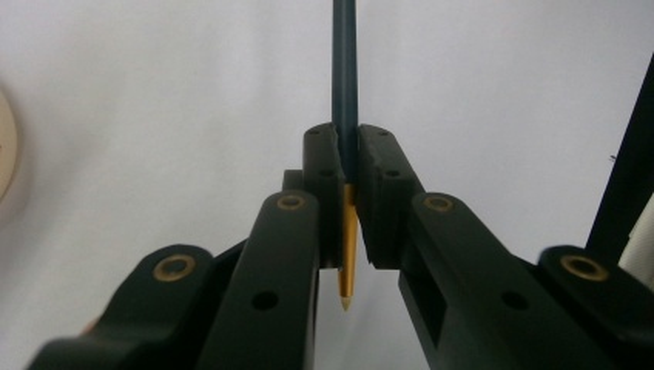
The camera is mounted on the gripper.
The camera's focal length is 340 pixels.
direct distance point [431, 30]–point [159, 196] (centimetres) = 16.8
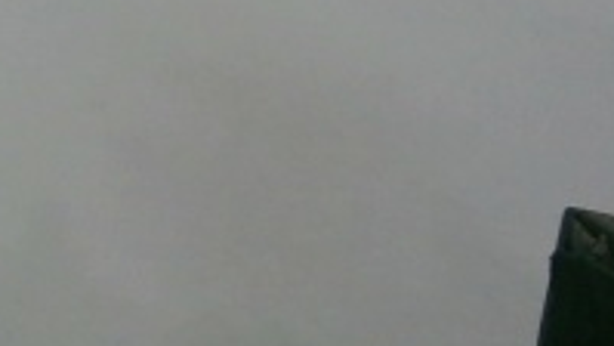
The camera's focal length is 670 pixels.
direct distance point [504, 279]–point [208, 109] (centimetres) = 8.2
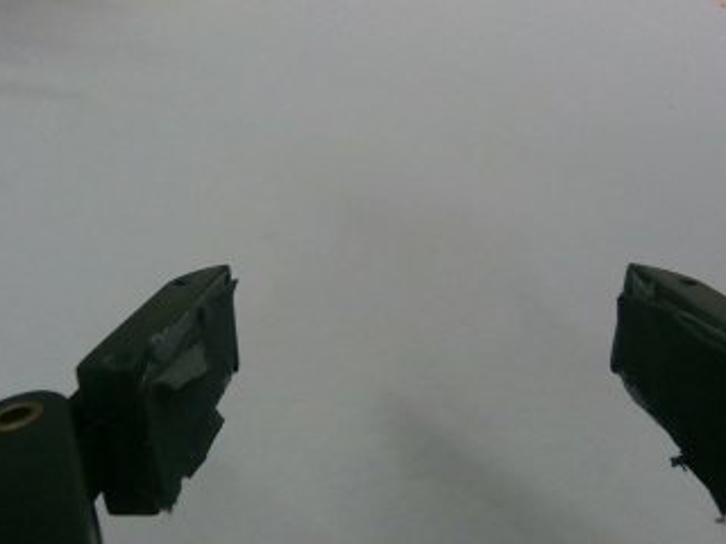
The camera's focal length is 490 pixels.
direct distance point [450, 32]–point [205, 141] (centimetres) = 15.1
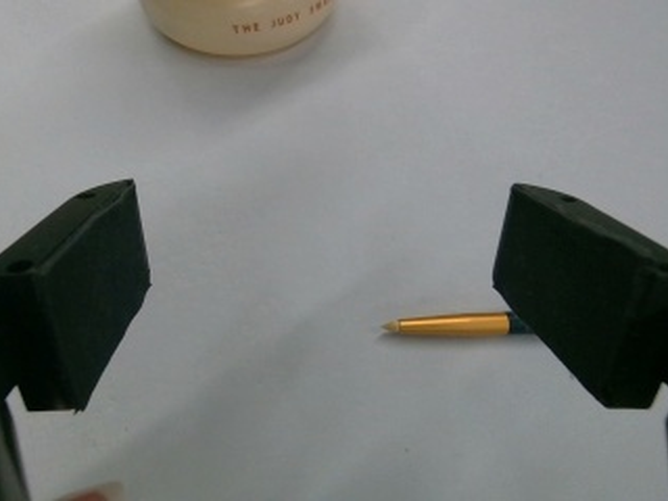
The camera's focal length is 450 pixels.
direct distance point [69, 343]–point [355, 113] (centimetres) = 16.3
